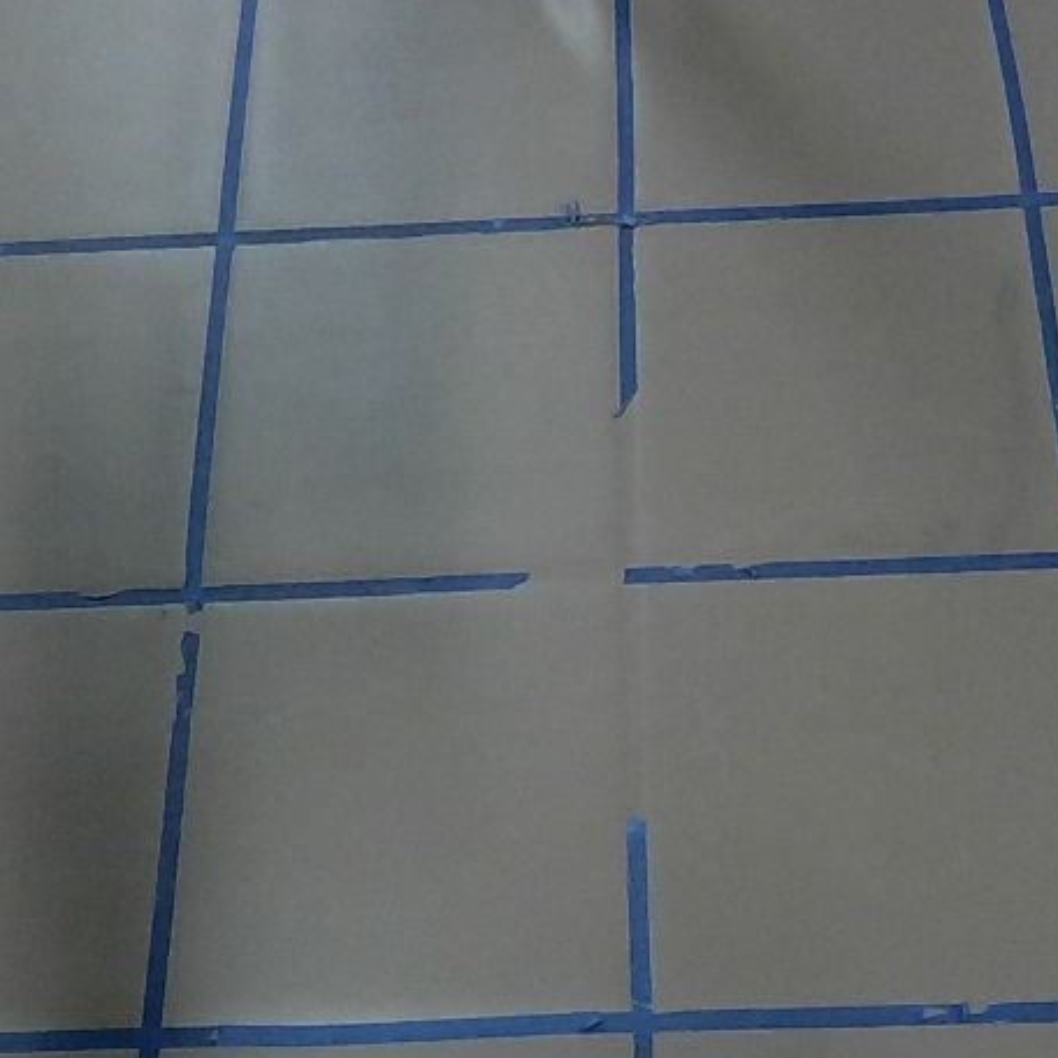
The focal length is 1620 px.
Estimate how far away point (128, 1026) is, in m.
0.80
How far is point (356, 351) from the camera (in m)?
0.95
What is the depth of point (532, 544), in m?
0.90
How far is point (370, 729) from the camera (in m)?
0.86
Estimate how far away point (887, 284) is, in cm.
95.1
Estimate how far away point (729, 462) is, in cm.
90.7
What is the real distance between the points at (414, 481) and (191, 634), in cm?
14.9
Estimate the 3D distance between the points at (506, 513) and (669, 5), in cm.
37.6
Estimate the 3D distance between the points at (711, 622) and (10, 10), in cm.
64.7
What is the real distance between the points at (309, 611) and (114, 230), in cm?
29.6
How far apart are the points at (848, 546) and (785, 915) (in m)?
0.21
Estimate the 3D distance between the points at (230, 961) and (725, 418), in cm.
39.7
